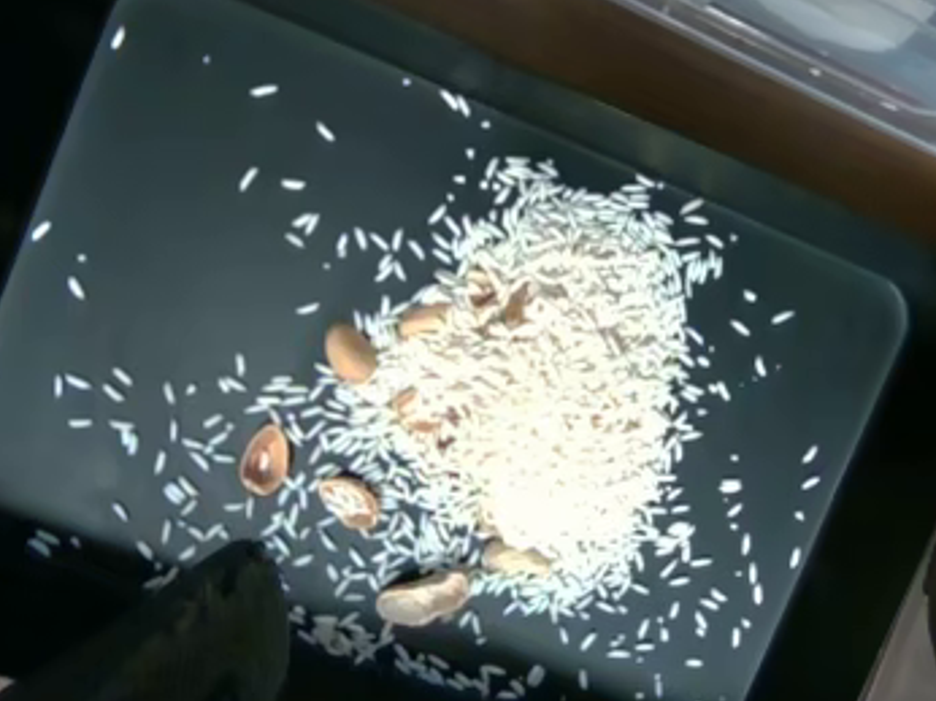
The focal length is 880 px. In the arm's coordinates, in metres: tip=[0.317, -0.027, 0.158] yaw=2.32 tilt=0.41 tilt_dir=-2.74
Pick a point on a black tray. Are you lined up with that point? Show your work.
Black tray: at (96, 139)
Where the gripper would land: (514, 347)
Gap right in the image ≈ -0.115 m
Gap up in the image ≈ 0.059 m
Image right, in the arm's axes = (cos(yaw), sin(yaw)) = (cos(2.32), sin(2.32)) = (-0.681, 0.732)
Image up, in the arm's axes = (-sin(yaw), cos(yaw)) = (-0.732, -0.681)
Move = gap right · image right + gap up · image up = -0.115 · (-0.681, 0.732) + 0.059 · (-0.732, -0.681) = (0.035, -0.124) m
Goal = tip + move = (0.317, -0.027) + (0.035, -0.124) = (0.352, -0.151) m
Length of the move = √(0.035² + (-0.124)²) = 0.129 m
Lined up (within 0.02 m)? 0.129 ≥ 0.02, so no
